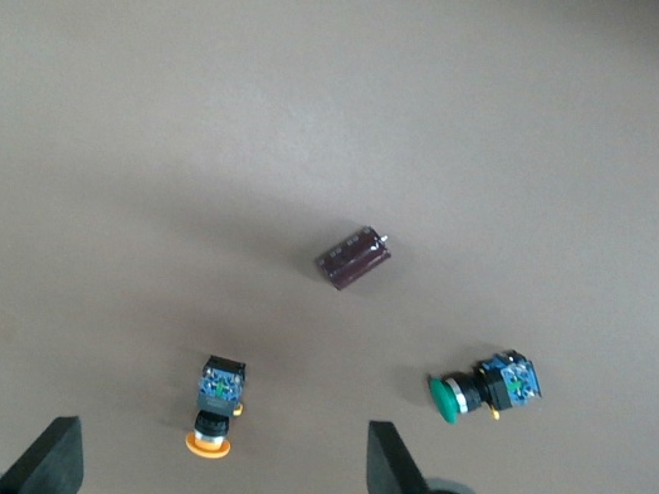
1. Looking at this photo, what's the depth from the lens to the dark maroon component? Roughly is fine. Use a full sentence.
The dark maroon component is at a depth of 382 millimetres.
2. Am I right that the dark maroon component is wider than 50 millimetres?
No.
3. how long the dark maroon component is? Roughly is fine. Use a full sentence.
In real life, the dark maroon component is about 55 millimetres long.
